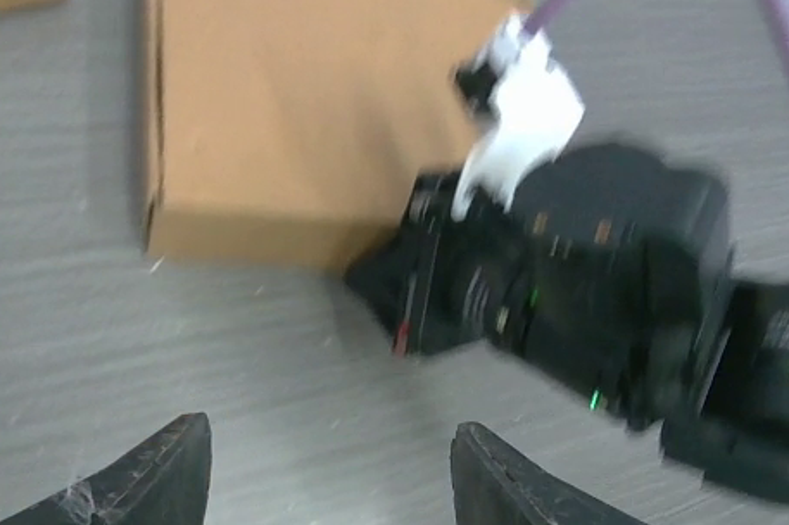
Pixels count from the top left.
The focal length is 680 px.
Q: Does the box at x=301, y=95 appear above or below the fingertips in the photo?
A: above
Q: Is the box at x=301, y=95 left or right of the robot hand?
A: left
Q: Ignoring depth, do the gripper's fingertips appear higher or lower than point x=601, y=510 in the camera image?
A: higher
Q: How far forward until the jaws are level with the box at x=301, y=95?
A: roughly 28.2 cm
